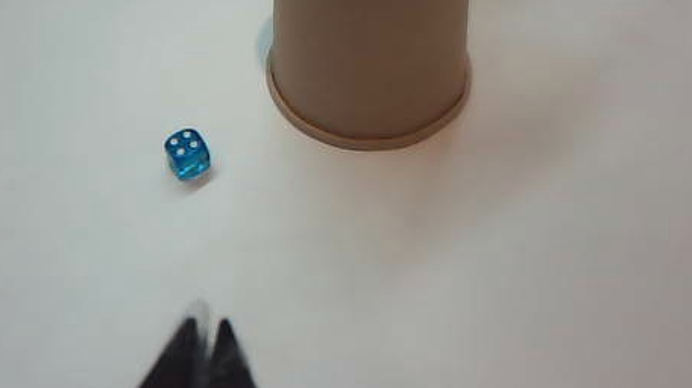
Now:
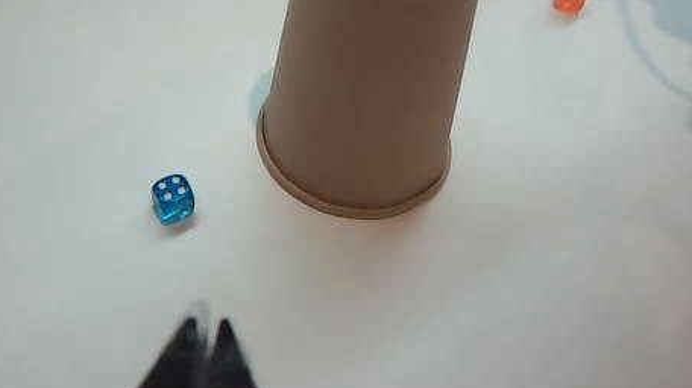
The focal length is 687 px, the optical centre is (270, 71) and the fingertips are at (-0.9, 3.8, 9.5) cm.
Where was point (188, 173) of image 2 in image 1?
[199, 126]
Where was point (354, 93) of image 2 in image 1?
[354, 16]
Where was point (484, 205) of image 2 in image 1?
[512, 116]
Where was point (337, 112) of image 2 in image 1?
[340, 40]
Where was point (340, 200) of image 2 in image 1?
[360, 134]
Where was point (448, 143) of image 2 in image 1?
[466, 57]
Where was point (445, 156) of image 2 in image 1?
[465, 72]
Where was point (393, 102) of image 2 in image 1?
[397, 19]
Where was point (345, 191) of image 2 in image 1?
[363, 124]
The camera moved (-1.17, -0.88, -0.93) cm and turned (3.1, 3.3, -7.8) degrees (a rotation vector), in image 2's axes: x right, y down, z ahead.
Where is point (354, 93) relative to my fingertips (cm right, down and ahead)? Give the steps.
In image 1: (354, 16)
Lens distortion: small
Corrected for the turn = (354, 16) rotated by (-3.1, -3.3, 7.8) degrees = (318, 63)
Parallax in x = 318 - 354 = -36 px
Pixels from centre = 318 - 270 = 48 px
Depth = (focal length * move right - pixels from centre * move ahead) / parallax = (687 * (-1.17) - 48 * (-0.93)) / (-36) = (-803.79 - (-44.64)) / (-36) = -759.15 / (-36) = 21.1 cm
Right of the camera = (x - centre x) * depth / focal length = (354 - 270) * 21.1 / 687 = 2.6 cm
Down from the camera = (y - centre y) * depth / focal length = (93 - 71) * 21.1 / 687 = 0.7 cm
From the fingertips = (right, down, depth) - fingertips = (2.6, 0.7, 21.1) - (-0.9, 3.8, 9.5) = (3.5, -3.1, 11.6) cm
Between the fingers? no
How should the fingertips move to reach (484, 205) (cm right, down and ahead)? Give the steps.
In image 1: (512, 116)
Lens distortion: small
Corrected for the turn = (512, 116) rotated by (-3.1, -3.3, 7.8) degrees = (459, 182)
Parallax in x = 459 - 484 = -25 px
Pixels from centre = 459 - 270 = 189 px
Depth = (focal length * move right - pixels from centre * move ahead) / parallax = (687 * (-1.17) - 189 * (-0.93)) / (-25) = (-803.79 - (-175.77)) / (-25) = -628.02 / (-25) = 25.1 cm
Right of the camera = (x - centre x) * depth / focal length = (484 - 270) * 25.1 / 687 = 7.8 cm
Down from the camera = (y - centre y) * depth / focal length = (205 - 71) * 25.1 / 687 = 4.9 cm
From the fingertips = (right, down, depth) - fingertips = (7.8, 4.9, 25.1) - (-0.9, 3.8, 9.5) = (8.7, 1.1, 15.6) cm
Between the fingers? no
